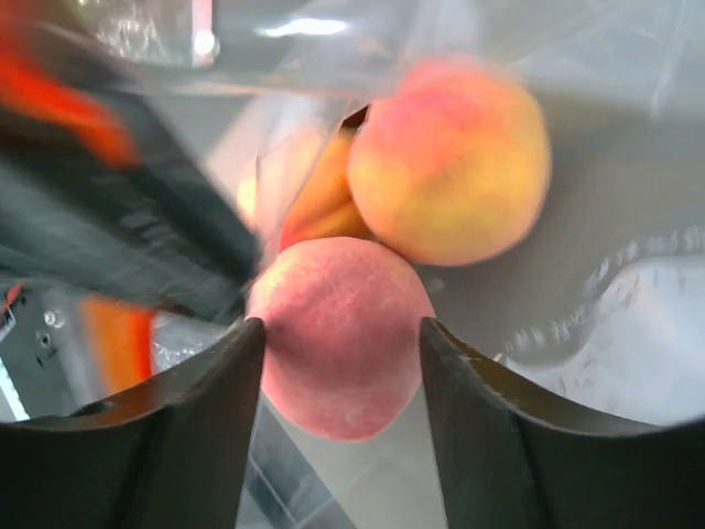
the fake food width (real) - 3 in.
